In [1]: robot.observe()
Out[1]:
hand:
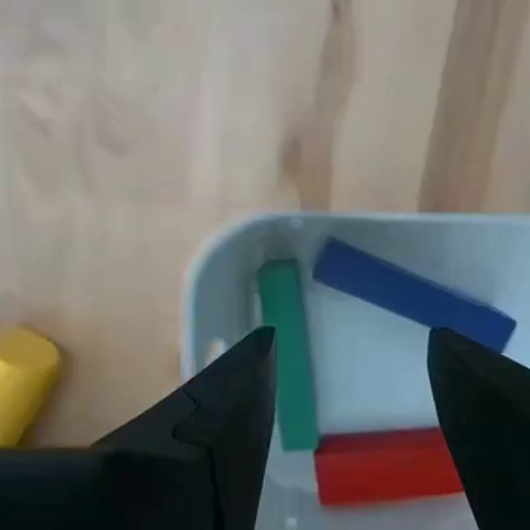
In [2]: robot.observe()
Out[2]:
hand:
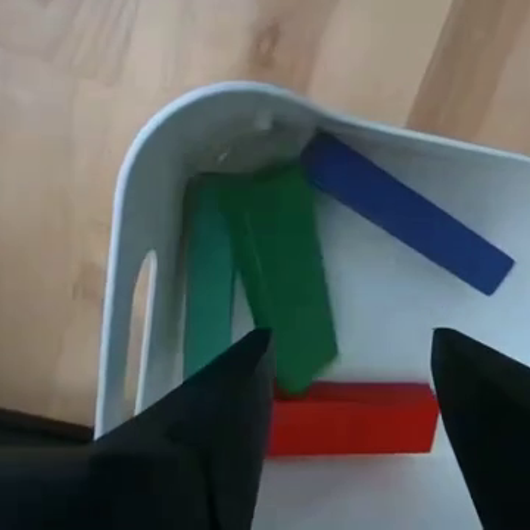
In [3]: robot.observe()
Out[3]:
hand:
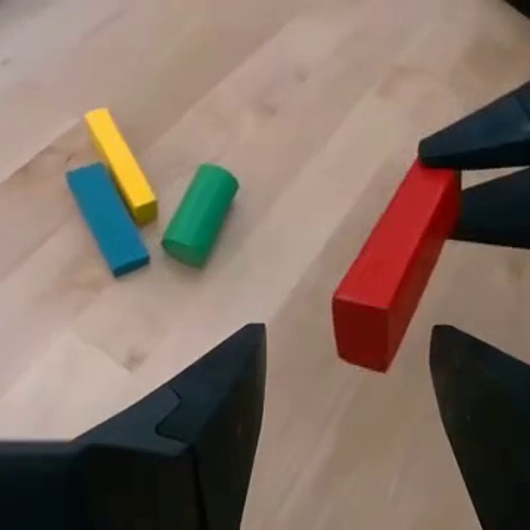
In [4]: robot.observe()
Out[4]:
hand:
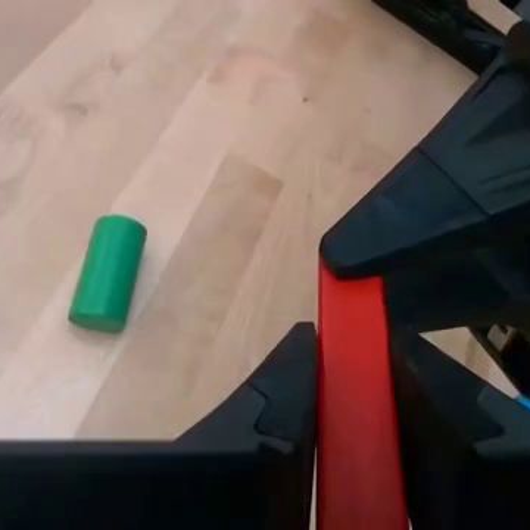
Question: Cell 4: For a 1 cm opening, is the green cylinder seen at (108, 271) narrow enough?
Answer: No

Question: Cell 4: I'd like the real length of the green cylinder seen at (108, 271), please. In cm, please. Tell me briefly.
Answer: 6.6 cm end to end.

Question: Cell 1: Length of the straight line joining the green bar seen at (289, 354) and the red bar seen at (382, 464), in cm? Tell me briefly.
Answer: Estimated: 6.0 cm.

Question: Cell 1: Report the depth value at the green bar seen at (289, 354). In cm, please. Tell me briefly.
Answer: 19.5 cm from the camera.

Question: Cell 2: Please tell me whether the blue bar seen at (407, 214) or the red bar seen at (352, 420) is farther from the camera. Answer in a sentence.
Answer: The red bar is farther.

